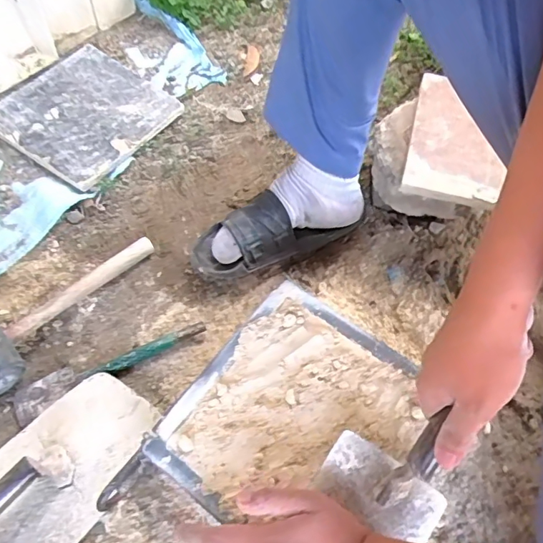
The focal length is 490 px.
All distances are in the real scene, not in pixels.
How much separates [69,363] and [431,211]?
54.5cm

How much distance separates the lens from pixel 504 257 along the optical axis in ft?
1.076

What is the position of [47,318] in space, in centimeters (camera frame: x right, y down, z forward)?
(-28.8, 6.1, 64.9)

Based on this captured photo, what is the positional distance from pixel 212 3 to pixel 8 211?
2.092 ft

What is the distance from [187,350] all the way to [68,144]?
40.5 cm

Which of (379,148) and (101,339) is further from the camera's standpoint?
(379,148)

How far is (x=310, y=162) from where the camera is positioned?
683 mm

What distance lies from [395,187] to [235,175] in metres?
0.275

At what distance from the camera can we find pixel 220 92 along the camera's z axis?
939mm

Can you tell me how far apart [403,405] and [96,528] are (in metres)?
0.355

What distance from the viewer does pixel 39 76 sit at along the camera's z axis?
2.838 ft

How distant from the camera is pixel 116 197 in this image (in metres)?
0.794

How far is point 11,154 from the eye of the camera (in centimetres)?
79.8

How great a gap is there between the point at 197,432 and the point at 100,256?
357mm

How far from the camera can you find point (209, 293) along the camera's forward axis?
71.1 centimetres

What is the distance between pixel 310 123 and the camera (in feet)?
2.150

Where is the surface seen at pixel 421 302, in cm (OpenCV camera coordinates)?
(21.5, 4.4, 70.1)

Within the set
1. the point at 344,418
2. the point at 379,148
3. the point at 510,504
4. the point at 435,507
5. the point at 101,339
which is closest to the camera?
the point at 435,507

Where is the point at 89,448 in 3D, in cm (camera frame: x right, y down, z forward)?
(-20.8, 20.3, 57.9)

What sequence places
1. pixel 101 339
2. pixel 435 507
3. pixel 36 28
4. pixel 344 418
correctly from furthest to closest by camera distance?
pixel 36 28 → pixel 101 339 → pixel 344 418 → pixel 435 507

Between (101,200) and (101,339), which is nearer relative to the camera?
(101,339)

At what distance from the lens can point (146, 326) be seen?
676 mm

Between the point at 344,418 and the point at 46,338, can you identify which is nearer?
the point at 344,418
